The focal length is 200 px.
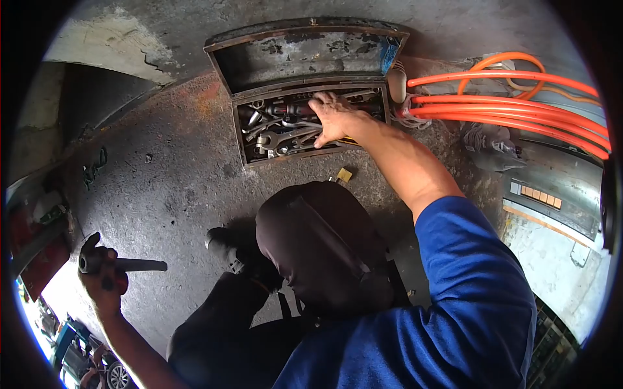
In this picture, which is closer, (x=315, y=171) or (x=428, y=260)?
(x=428, y=260)

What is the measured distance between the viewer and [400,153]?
28.3 cm

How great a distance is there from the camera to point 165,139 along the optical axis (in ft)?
1.525

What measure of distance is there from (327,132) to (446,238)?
32.9 cm

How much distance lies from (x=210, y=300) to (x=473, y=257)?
2.735ft

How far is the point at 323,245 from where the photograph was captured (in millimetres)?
275

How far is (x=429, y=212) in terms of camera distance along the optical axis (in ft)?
0.740

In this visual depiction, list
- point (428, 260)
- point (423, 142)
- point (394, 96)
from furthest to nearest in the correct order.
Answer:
1. point (423, 142)
2. point (394, 96)
3. point (428, 260)

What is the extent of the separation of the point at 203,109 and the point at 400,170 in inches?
20.55

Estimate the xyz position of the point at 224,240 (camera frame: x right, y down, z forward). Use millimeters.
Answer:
(-286, 119, 594)

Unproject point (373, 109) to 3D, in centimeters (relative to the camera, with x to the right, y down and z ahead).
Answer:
(17.4, -26.9, 51.0)

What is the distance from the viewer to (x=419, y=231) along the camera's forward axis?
9.36 inches

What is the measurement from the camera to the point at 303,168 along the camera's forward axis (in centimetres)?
56.4

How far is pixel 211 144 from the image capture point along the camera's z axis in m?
0.501

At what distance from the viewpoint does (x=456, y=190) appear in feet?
0.746

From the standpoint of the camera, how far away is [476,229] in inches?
6.78

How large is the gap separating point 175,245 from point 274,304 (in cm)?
43.2

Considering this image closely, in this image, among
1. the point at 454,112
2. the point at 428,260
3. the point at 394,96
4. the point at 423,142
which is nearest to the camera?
the point at 428,260

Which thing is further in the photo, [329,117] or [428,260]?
[329,117]

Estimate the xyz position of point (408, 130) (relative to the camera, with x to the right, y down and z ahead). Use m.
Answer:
(0.303, -0.233, 0.553)

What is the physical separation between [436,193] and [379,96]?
0.397m

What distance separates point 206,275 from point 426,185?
72.2cm
